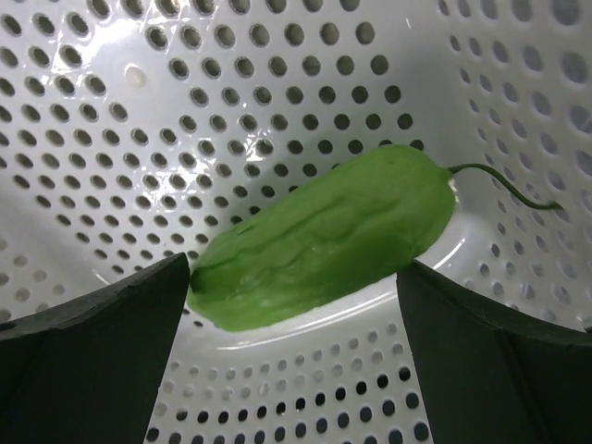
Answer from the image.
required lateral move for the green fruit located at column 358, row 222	Right.
